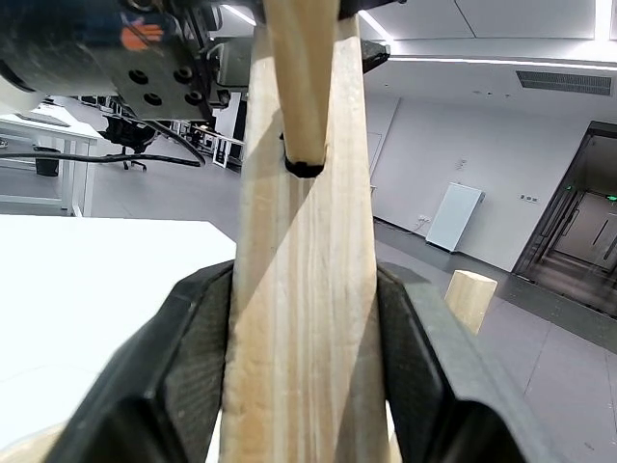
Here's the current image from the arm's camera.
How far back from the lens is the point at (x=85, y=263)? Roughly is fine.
0.50 meters

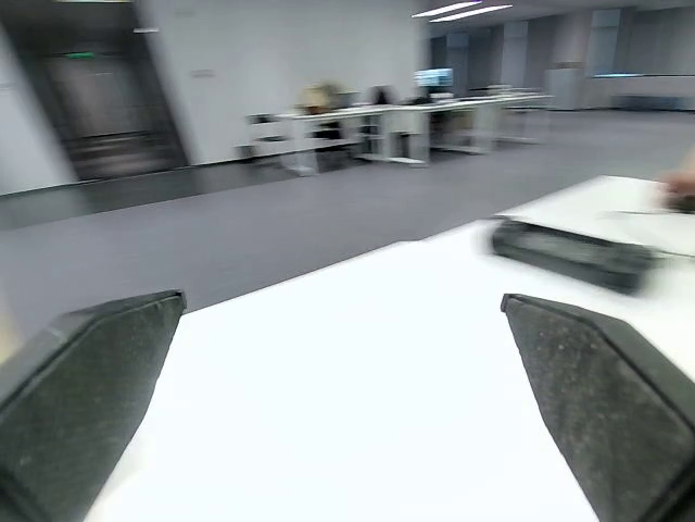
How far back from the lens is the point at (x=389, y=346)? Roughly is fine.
0.37 meters

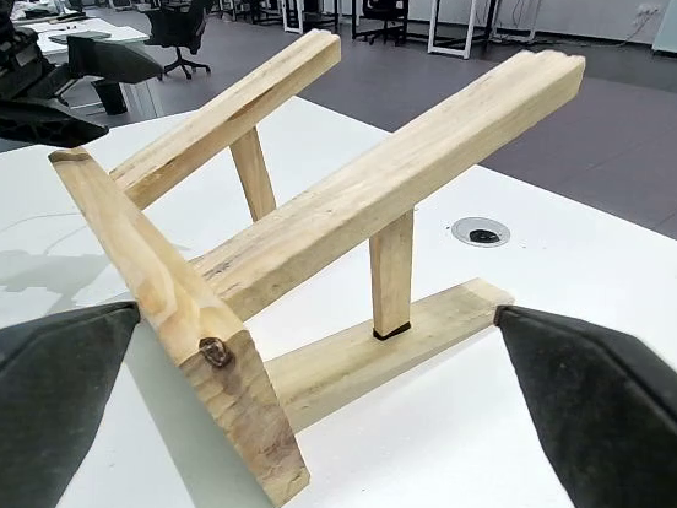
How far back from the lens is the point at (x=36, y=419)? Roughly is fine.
0.06 meters

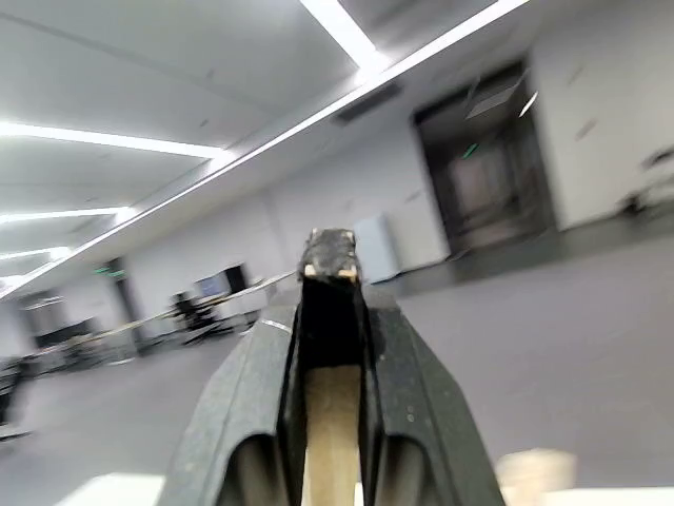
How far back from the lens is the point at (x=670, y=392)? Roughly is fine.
1.20 meters

